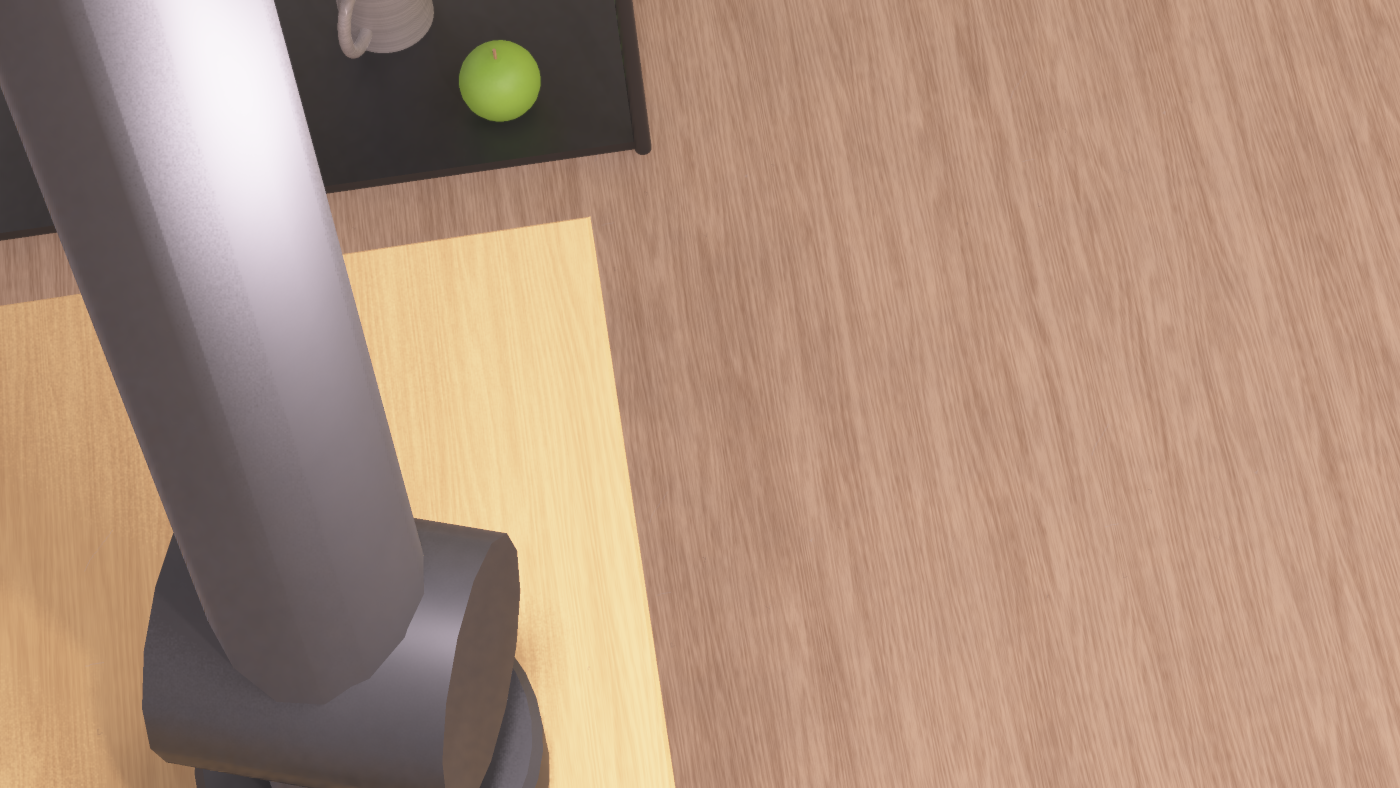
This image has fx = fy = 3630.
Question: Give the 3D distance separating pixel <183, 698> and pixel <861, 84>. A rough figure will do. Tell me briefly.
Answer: Roughly 5 feet in a straight line.

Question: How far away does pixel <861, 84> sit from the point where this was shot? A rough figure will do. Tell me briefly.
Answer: Estimated at 9 feet.

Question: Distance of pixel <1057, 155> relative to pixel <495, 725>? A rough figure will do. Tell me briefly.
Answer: About 4 feet apart.

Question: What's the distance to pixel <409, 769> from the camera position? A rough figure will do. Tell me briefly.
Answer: It's 4 feet away.

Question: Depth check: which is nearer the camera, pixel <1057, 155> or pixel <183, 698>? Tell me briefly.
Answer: Pixel <183, 698> is closer to the camera.

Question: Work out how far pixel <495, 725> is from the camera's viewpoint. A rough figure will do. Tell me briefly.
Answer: It's roughly 5 feet from the lens.

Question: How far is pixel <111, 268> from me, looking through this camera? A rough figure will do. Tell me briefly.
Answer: It's 4 feet away.

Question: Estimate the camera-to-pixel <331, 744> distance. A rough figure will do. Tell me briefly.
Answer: 4 feet.

